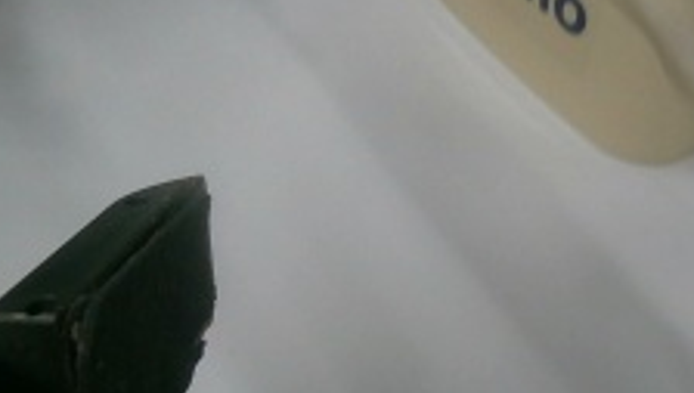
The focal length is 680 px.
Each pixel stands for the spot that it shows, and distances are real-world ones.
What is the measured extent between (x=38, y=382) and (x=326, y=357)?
0.15 meters

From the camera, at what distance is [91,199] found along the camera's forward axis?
244mm

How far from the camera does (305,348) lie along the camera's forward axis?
209 mm

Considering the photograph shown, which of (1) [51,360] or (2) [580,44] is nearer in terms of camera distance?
(1) [51,360]

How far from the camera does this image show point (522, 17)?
24.2 cm

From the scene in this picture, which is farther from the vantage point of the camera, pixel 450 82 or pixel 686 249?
pixel 450 82

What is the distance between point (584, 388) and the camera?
0.20 meters

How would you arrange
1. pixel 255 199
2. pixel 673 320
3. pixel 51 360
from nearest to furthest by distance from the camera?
pixel 51 360, pixel 673 320, pixel 255 199

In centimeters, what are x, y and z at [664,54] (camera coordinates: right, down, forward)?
(9.5, -4.3, 19.3)

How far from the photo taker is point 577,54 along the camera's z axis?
0.22 m

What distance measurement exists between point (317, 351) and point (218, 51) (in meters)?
0.14

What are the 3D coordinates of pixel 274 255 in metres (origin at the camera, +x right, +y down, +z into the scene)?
(-0.023, 0.019, 0.228)

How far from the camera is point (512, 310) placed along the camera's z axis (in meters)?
0.21

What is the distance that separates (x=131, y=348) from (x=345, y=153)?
18.0cm

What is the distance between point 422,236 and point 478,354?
1.76 inches

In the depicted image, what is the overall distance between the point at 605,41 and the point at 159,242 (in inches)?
6.93

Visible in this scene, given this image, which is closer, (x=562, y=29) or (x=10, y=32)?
(x=562, y=29)

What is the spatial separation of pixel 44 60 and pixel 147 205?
0.23 m

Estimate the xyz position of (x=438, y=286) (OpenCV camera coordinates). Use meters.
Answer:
(0.030, 0.029, 0.218)

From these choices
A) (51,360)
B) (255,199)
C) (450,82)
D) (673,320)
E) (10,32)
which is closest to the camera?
(51,360)

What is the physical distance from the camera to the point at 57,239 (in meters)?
0.24

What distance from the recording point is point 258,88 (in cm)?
27.0

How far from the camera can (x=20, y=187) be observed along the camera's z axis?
0.817 feet
